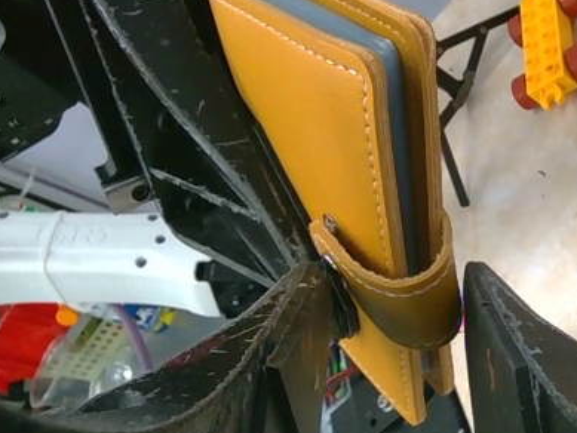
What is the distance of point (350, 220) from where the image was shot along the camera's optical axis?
136mm

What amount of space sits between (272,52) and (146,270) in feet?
1.096

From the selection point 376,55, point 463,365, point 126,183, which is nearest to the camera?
point 376,55

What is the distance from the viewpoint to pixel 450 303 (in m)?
0.133

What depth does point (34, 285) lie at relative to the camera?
0.467m

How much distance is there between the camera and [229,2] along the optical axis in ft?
0.454

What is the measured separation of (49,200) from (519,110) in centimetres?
52.6

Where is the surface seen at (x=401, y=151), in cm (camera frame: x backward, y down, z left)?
(-11.5, -1.2, -2.1)

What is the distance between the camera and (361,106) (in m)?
0.108

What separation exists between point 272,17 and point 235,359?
0.066m

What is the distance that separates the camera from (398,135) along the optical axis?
113mm

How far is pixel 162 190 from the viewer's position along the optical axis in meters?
0.207

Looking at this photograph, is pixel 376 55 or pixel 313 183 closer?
pixel 376 55

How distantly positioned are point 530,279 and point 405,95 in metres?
0.334

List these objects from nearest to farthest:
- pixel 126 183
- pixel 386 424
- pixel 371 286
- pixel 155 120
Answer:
pixel 371 286 < pixel 155 120 < pixel 126 183 < pixel 386 424

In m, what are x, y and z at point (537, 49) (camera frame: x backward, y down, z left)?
(-0.438, -0.121, -0.180)

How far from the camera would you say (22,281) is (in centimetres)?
46.3

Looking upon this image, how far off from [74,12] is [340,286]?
0.108m

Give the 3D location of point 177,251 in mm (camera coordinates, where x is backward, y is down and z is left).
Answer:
(-444, 22, 70)

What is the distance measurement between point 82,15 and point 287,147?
0.258 feet

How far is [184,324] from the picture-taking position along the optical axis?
81.5 cm

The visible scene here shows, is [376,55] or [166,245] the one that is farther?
[166,245]

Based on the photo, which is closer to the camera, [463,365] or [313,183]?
[313,183]
